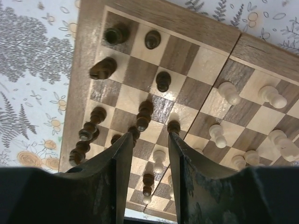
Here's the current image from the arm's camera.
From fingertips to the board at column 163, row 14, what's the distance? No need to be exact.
about 11 cm
